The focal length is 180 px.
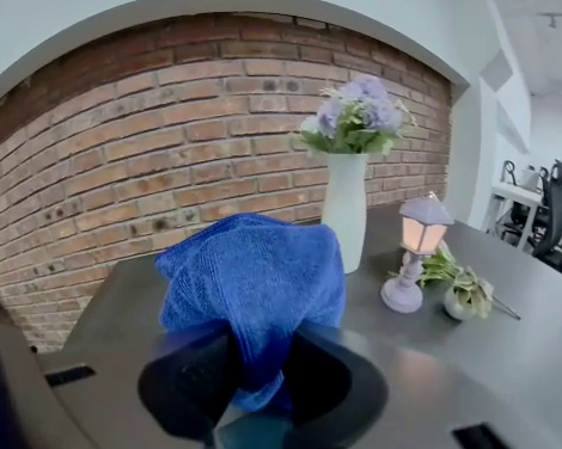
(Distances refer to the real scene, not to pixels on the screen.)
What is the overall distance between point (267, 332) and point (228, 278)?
34mm

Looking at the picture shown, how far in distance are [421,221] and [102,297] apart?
2.130 ft

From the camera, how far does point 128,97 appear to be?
13.21 inches

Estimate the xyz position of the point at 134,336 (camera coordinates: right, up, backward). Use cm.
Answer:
(-25.2, -19.5, -22.4)

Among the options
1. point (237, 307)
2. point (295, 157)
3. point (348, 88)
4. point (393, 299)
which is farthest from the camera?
point (295, 157)

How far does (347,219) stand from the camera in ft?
1.095

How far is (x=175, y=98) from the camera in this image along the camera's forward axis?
0.388 meters

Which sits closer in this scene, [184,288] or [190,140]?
[184,288]

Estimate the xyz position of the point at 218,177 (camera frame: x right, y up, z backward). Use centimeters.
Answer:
(-18.2, 14.0, -50.3)

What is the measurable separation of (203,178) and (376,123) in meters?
0.449

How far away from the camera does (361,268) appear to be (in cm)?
38.3

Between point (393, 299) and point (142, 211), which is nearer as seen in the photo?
point (393, 299)

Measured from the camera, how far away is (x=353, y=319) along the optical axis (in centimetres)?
26.4

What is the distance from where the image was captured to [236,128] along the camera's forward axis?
0.476 metres

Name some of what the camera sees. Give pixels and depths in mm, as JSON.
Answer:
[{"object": "blue cloth", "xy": [255, 264], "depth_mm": 93}]

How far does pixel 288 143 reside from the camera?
0.545 meters

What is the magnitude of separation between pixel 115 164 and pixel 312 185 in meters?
0.622

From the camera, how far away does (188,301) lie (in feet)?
0.301
